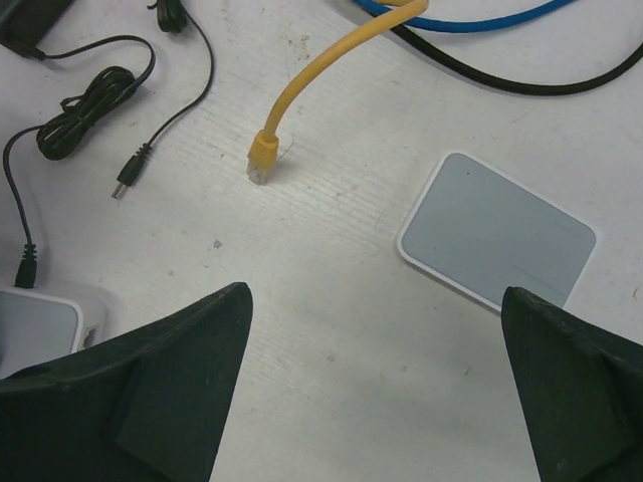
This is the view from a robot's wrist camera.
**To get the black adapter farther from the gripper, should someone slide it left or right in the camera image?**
left

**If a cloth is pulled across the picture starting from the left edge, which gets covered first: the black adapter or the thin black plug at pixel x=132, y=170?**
the black adapter

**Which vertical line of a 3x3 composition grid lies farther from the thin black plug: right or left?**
right

